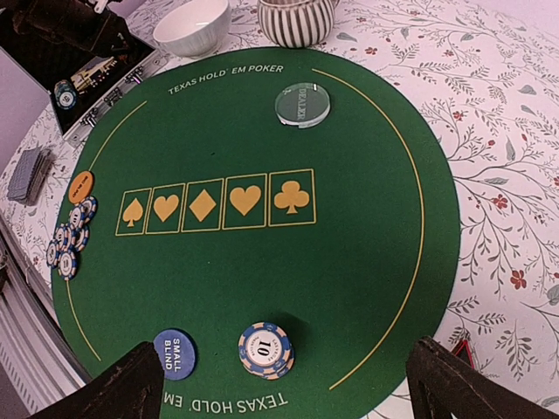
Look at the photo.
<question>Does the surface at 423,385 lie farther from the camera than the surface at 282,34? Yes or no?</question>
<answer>no</answer>
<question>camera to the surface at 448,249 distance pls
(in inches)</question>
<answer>8.9 inches</answer>
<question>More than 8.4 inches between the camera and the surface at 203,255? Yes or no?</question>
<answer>yes</answer>
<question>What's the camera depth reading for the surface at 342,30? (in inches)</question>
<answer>14.4 inches</answer>
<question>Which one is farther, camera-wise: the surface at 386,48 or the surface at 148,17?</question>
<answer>the surface at 148,17</answer>
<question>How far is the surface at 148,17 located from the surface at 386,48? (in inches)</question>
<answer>20.6 inches</answer>
